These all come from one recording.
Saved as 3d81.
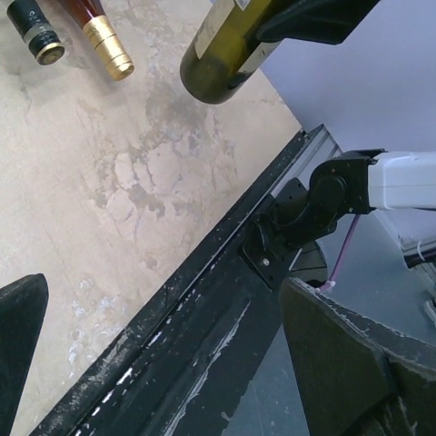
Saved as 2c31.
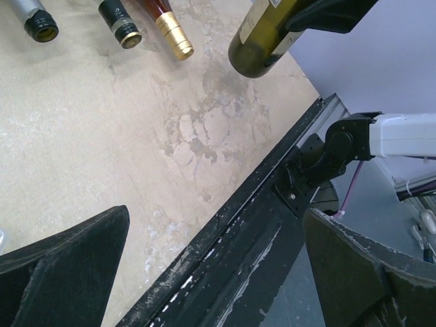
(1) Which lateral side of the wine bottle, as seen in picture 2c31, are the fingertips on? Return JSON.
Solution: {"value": "right"}
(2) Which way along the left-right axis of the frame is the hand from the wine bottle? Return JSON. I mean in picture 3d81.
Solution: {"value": "right"}
